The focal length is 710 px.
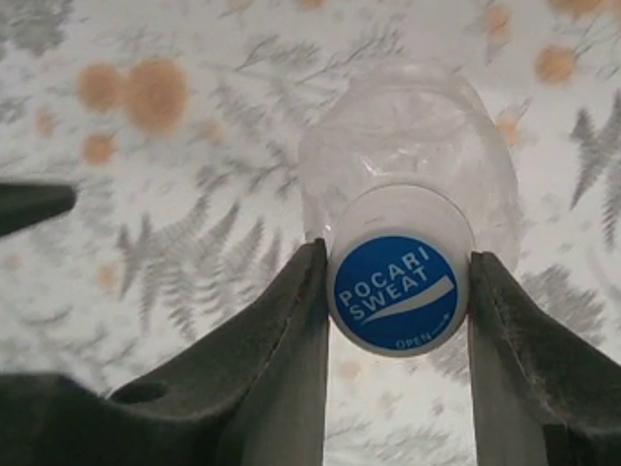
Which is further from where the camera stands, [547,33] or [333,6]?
[333,6]

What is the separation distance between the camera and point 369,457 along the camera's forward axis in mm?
58

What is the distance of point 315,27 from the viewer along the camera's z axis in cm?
38.9

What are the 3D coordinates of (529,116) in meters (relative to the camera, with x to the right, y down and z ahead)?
(0.110, -0.059, 0.345)

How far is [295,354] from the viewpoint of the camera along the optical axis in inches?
3.58

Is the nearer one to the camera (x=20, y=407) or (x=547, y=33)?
(x=20, y=407)

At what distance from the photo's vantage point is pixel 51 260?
1.634ft

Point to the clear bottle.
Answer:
[408, 129]

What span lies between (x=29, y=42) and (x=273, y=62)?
0.179 metres

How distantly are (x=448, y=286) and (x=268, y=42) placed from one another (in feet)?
0.990

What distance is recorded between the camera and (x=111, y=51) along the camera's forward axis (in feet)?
1.483

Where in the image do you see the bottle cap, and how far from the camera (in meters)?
(394, 293), 0.114 meters

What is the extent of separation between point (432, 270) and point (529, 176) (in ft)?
0.775

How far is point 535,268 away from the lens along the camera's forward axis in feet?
1.168

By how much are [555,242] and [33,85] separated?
34.7cm

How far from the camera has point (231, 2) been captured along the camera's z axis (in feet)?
1.344

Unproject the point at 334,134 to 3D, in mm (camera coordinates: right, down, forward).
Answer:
(7, -29, 209)

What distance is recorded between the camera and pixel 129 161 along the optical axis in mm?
459

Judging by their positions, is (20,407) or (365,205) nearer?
(20,407)
